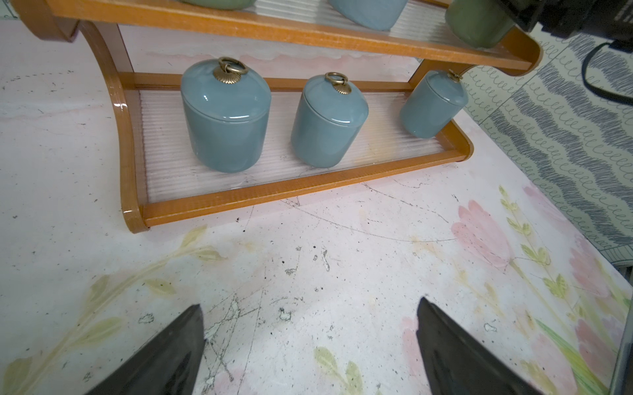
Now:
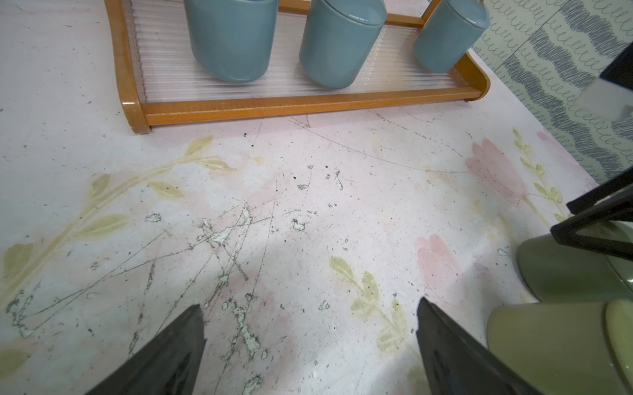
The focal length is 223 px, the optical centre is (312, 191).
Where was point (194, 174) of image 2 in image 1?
[187, 267]
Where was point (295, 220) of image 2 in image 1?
[281, 309]
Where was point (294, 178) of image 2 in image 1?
[282, 262]
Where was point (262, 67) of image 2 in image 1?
[255, 158]
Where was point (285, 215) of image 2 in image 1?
[272, 304]
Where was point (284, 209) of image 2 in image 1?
[272, 298]
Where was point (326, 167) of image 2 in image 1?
[314, 247]
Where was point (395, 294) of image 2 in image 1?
[378, 385]
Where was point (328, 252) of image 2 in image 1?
[313, 342]
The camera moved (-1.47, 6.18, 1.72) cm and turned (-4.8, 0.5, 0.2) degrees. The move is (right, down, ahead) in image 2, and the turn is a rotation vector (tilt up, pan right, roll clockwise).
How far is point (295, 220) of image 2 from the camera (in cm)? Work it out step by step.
In image 1: (281, 309)
Lens distortion: small, but non-square pixels can throw off triangulation
Estimated depth: about 20.0 cm
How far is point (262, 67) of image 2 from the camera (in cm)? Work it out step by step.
In image 1: (255, 158)
Lens distortion: small, but non-square pixels can throw off triangulation
Estimated depth: about 22.4 cm
